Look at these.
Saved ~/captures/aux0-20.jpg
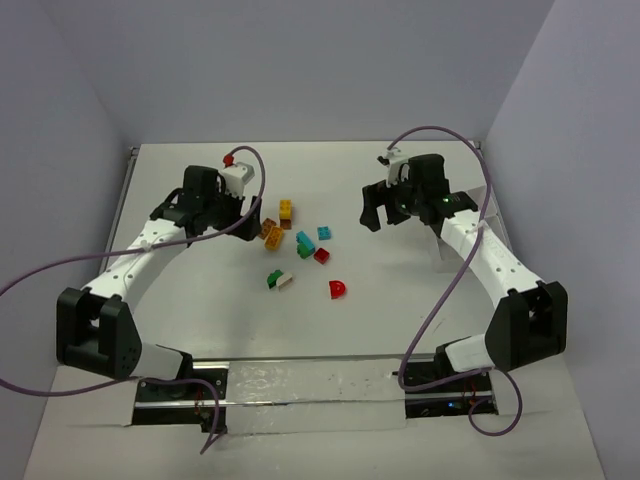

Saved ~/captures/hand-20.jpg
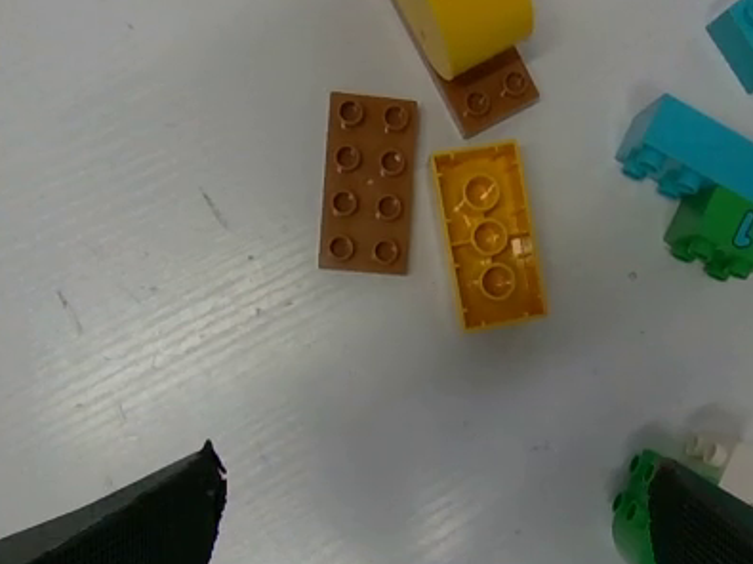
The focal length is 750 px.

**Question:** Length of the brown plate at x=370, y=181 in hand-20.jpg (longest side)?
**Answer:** Approx. 0.063 meters

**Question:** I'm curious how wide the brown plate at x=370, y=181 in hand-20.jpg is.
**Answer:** Approx. 0.032 meters

